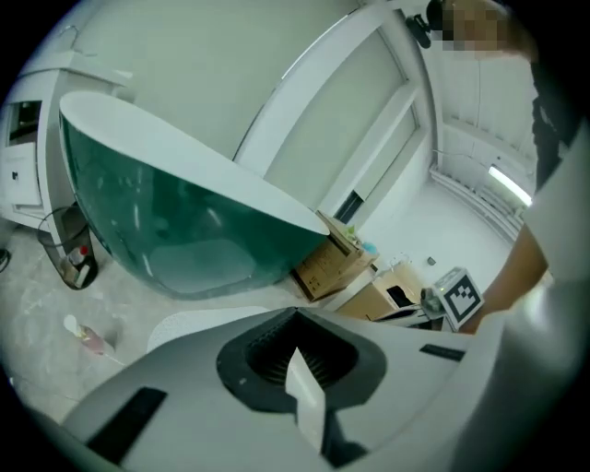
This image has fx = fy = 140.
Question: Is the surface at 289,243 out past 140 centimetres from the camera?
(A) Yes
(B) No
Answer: B

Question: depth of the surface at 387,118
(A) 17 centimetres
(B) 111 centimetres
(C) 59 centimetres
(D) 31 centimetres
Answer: B

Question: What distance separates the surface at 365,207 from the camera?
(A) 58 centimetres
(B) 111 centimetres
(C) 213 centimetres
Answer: C

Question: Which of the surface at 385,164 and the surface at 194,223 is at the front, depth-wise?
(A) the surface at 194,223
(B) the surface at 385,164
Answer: A

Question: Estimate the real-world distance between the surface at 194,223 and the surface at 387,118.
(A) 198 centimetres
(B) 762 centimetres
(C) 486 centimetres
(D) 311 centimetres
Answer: A

